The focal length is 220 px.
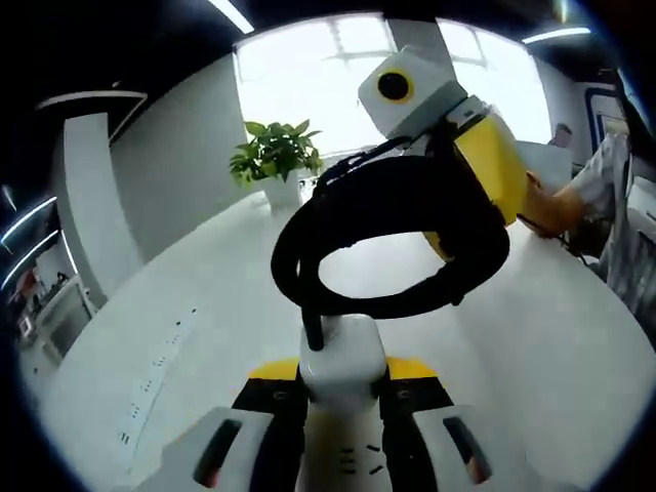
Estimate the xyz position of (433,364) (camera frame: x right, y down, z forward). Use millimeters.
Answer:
(75, 83, 146)

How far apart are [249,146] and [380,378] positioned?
2.726 ft

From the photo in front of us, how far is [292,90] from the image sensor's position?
1.671 meters

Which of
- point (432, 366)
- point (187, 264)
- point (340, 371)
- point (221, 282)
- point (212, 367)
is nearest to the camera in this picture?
point (340, 371)

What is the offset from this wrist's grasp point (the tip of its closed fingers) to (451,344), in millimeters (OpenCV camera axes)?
(98, 23, 32)

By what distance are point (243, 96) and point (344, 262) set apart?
2391 millimetres

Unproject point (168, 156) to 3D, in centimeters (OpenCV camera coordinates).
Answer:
(-200.3, -120.7, 175.8)

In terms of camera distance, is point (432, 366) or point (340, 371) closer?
point (340, 371)

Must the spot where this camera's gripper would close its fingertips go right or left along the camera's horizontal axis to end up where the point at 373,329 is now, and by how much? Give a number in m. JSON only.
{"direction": "right", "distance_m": 0.020}

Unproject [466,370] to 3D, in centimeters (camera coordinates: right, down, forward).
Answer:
(9.9, 8.6, 13.0)

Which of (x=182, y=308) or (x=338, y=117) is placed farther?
(x=338, y=117)

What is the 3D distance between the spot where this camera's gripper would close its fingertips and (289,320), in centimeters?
11.8

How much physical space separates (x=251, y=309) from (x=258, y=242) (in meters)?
0.257

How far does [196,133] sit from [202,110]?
281mm

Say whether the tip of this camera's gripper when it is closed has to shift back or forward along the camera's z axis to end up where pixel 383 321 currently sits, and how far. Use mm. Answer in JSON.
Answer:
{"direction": "forward", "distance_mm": 77}

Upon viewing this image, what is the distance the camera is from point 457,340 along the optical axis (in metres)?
0.157

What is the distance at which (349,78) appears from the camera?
161.5 centimetres

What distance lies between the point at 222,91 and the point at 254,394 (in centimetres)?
262.2

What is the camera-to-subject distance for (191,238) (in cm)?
75.6

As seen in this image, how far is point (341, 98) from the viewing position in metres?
1.731

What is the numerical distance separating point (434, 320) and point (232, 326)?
226 millimetres

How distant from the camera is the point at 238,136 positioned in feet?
5.896

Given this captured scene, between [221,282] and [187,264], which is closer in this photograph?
[221,282]

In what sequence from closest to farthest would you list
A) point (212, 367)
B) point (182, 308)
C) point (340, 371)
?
point (340, 371) → point (212, 367) → point (182, 308)

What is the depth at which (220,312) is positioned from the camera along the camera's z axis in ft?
0.870

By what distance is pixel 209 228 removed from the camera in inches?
32.54

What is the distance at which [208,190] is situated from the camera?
78.98 inches
